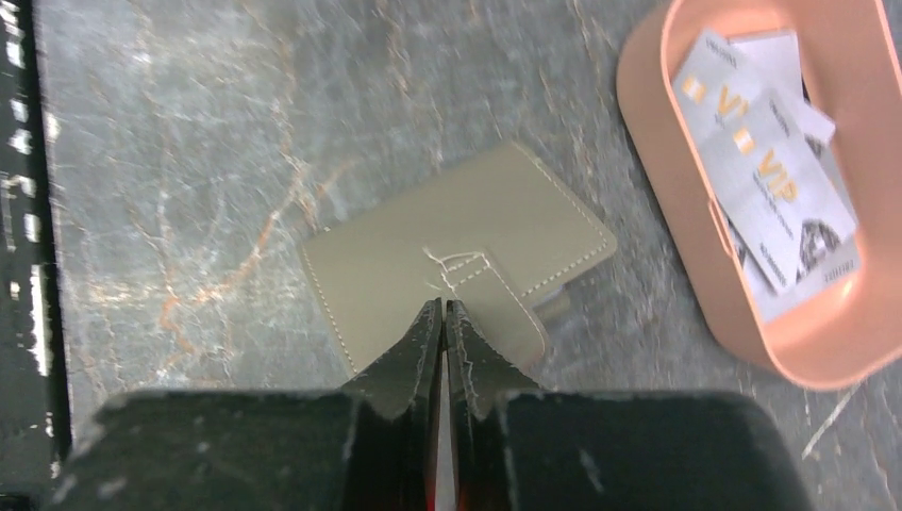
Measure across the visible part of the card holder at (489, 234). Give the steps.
True size ≈ 10.2 cm
Edges: (338, 343), (593, 214)
Apparent size = √((593 − 338)² + (343 − 214)²) = 286 px
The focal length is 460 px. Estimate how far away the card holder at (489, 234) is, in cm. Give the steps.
Depth = focal length × true size ÷ apparent size = 460 × 10.2 ÷ 286 = 16.4 cm
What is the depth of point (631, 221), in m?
0.226
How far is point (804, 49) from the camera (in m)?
0.218
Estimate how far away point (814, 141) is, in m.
0.221
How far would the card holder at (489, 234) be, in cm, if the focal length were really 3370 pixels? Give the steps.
Depth = focal length × true size ÷ apparent size = 3370 × 10.2 ÷ 286 = 120.2 cm
